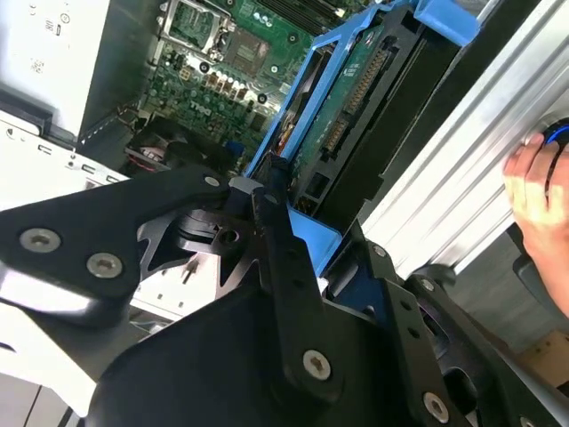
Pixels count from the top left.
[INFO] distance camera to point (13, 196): 327 millimeters.
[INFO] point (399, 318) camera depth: 87 millimeters.
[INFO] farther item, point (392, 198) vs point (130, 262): Point (392, 198).
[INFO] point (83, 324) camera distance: 64 millimeters.
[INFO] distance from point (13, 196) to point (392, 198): 450 millimeters.
